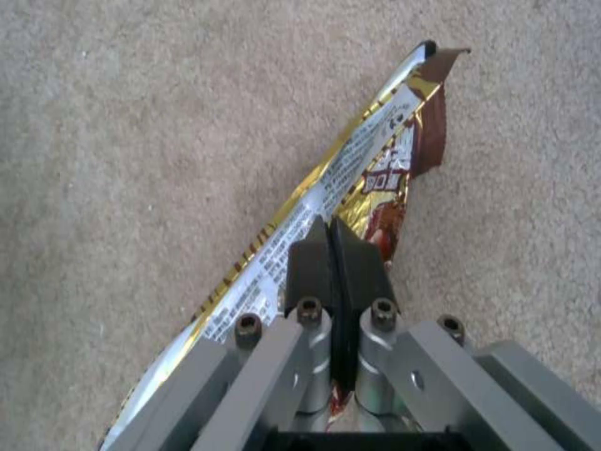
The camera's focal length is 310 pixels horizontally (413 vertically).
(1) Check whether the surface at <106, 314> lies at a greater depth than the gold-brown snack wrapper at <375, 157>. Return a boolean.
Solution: True
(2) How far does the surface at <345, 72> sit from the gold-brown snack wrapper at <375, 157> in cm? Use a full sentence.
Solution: The direct distance between the gold-brown snack wrapper at <375, 157> and the surface at <345, 72> works out to 6.5 centimeters.
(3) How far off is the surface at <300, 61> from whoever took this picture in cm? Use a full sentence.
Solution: The image puts the surface at <300, 61> at a depth of 18.4 centimeters.
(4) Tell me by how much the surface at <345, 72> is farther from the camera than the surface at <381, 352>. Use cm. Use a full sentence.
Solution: Subtracting the depth of the surface at <381, 352> from that of the surface at <345, 72> gives 9.3 centimeters.
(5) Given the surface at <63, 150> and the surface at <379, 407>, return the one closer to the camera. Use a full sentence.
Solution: From the camera's viewpoint, the closer of the surface at <63, 150> and the surface at <379, 407> is the surface at <379, 407>.
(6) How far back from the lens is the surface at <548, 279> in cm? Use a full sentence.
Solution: The distance from the camera to the surface at <548, 279> is 16.4 centimeters.
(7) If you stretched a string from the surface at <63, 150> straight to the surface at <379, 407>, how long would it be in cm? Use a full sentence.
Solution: A string stretched from the surface at <63, 150> to the surface at <379, 407> would measure 20.0 centimeters.
